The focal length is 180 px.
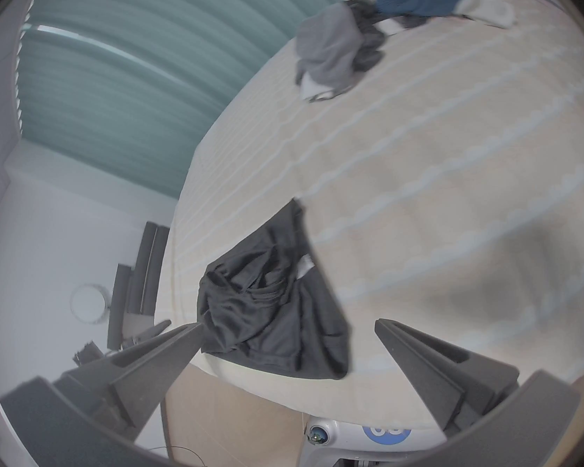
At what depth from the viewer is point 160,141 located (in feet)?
4.886

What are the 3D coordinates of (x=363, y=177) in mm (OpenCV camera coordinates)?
(89, -70, 213)

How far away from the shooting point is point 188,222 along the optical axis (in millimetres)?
724

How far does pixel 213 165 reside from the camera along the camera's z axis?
713 mm

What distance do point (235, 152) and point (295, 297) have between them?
0.522 m

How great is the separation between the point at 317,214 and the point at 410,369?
0.209 metres

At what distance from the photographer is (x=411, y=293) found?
143mm

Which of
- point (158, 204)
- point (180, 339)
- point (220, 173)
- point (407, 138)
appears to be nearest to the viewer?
point (180, 339)

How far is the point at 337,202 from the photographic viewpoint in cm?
23.0

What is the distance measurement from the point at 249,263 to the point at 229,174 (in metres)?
0.353

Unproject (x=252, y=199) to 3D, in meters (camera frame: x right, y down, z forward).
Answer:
(-0.084, -0.073, 0.379)

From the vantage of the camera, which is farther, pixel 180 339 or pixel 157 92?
pixel 157 92

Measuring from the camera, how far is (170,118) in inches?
51.30

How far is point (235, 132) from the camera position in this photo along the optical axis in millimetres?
653

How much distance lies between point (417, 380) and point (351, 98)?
14.28 inches

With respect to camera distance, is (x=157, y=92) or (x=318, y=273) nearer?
(x=318, y=273)

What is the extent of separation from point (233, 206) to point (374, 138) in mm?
348

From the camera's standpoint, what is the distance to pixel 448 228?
13.5cm

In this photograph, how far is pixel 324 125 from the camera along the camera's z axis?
0.289 meters

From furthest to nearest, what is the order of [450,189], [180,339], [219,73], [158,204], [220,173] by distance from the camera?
[158,204], [219,73], [220,173], [450,189], [180,339]

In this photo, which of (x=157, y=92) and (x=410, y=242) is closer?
(x=410, y=242)

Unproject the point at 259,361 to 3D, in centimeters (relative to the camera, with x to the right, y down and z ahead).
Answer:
(-4.4, 18.0, 21.9)

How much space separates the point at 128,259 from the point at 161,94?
1992mm
